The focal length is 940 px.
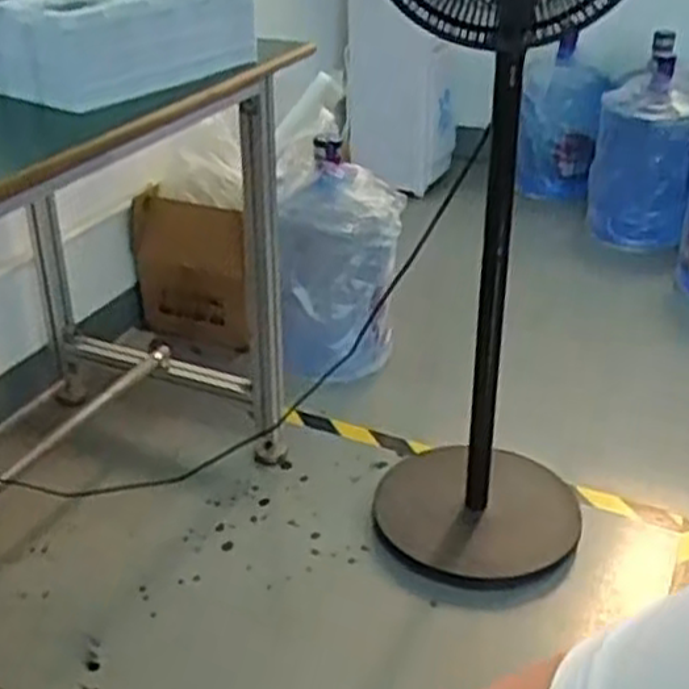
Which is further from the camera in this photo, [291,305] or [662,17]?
[662,17]

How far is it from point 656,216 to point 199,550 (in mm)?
1441

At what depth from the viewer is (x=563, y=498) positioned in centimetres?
152.6

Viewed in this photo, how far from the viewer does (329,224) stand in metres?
1.836

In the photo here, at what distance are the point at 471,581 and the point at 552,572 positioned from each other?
12.3 centimetres

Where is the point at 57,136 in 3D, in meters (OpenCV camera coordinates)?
(-0.358, -0.260, 1.155)

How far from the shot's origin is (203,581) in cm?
146.5

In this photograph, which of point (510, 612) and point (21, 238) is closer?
point (510, 612)

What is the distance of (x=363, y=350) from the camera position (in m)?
1.934

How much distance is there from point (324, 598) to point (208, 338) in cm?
85.1

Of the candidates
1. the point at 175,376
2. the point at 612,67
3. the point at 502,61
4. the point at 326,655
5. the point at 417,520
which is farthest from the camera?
the point at 612,67

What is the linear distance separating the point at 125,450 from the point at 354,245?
0.612m

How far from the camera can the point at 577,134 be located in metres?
2.666

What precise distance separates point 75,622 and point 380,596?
0.456 m

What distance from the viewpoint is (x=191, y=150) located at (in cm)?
192.7

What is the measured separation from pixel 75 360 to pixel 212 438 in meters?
0.319

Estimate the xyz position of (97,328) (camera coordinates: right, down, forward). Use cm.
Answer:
(-57.9, -3.9, 217.9)

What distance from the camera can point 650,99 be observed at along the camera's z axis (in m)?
2.371

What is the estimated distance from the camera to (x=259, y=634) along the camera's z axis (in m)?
1.360

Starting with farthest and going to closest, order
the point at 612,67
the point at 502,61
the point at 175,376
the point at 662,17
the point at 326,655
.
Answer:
the point at 612,67
the point at 662,17
the point at 175,376
the point at 326,655
the point at 502,61

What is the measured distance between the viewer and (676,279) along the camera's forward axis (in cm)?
227.9

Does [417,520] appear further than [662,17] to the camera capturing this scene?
No

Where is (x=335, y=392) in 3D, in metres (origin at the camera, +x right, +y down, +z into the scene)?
(-0.018, 0.101, 1.977)
